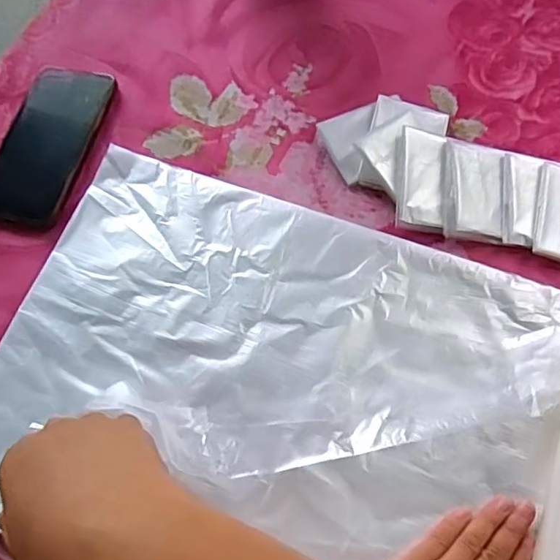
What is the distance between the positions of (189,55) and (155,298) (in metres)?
0.253

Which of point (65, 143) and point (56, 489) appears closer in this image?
point (56, 489)

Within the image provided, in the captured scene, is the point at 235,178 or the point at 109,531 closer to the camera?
the point at 109,531

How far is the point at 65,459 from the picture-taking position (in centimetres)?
22.9

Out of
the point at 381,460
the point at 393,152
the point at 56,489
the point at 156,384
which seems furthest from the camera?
the point at 393,152

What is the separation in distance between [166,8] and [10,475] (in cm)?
48.8

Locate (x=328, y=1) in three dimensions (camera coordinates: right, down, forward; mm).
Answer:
(48, -271, 561)

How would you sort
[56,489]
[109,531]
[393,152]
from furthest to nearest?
[393,152], [56,489], [109,531]

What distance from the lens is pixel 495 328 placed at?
39.9 centimetres

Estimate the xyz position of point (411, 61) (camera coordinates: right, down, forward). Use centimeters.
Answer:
(12.2, -20.0, 52.2)

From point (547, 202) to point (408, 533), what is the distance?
280mm

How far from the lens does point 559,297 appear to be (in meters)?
0.404

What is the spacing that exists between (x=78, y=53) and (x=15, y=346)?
0.982 ft

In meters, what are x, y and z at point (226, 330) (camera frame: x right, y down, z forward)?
(-0.040, 0.039, 0.407)

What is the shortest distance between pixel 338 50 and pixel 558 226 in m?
0.260

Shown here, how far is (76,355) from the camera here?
0.406 meters

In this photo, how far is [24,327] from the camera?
1.371ft

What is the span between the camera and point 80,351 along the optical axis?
40.8cm

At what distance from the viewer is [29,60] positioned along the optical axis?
55.0 cm

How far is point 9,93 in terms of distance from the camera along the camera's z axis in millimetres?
539

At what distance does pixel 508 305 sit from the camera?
0.407 m

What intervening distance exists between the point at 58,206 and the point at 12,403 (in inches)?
6.86

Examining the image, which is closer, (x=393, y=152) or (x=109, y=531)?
(x=109, y=531)
